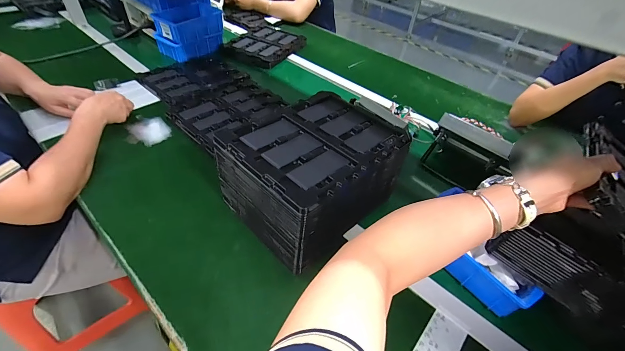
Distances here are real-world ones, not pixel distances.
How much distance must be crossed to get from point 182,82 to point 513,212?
2.866ft

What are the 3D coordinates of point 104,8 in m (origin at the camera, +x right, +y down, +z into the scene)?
(-0.718, -0.577, 0.999)

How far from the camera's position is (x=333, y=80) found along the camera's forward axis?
94.6cm

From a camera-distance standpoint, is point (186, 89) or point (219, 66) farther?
point (219, 66)

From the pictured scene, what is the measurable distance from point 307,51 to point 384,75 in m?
0.32

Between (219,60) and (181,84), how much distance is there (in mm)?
182

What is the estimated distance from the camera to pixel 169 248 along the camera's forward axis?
1.635 feet

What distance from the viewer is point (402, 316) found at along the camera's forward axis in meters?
0.44

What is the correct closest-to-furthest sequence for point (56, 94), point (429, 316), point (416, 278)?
1. point (416, 278)
2. point (429, 316)
3. point (56, 94)

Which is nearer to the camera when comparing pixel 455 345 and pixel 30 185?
pixel 455 345

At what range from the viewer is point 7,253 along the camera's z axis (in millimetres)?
591

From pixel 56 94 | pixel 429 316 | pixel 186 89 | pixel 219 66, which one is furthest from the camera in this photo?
pixel 219 66

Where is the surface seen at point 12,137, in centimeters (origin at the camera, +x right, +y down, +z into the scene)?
(-59.9, -7.5, 57.7)

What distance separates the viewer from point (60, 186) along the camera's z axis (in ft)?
1.66

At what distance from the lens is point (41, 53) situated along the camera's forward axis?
37.70 inches

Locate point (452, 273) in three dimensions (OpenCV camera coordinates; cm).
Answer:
(23.8, 16.7, 49.2)

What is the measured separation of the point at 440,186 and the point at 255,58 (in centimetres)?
72.0

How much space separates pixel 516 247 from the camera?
1.400 ft

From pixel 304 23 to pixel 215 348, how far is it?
1.27 metres

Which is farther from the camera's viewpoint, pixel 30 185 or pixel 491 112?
pixel 491 112

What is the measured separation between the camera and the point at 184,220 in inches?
21.26

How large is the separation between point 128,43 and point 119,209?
34.40 inches

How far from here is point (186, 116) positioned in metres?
0.72
